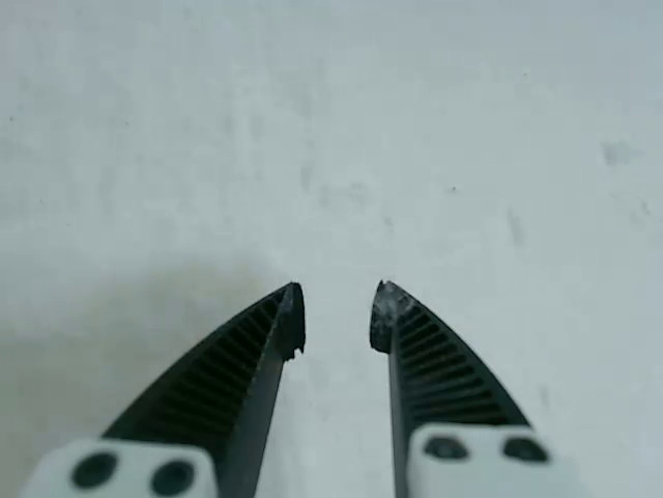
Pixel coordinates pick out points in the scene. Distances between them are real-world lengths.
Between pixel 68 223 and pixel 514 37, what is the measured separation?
0.712ft

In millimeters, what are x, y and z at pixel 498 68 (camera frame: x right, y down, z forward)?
(77, -88, 228)

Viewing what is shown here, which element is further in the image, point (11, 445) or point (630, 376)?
point (630, 376)

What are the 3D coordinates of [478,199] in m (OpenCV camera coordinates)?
(0.062, -0.022, 0.210)

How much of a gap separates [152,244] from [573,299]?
18.1cm

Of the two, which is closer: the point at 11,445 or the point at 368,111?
the point at 11,445

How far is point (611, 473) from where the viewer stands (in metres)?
0.200

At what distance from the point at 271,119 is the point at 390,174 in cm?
5.4

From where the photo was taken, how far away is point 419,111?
0.211 m

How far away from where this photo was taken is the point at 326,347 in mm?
177

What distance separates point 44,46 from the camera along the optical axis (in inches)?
6.71

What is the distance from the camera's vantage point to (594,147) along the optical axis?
23.6 cm

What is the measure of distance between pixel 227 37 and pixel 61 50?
61mm

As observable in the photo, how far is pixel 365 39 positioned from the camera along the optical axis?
0.209m

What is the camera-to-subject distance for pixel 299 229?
0.602 ft

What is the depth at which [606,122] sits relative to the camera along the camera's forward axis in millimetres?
242

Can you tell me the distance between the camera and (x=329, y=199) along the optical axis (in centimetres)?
19.1

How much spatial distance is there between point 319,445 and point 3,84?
0.562 ft

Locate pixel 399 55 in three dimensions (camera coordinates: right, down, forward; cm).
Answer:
(2.7, -8.8, 21.3)

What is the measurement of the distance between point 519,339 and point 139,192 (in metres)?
0.164
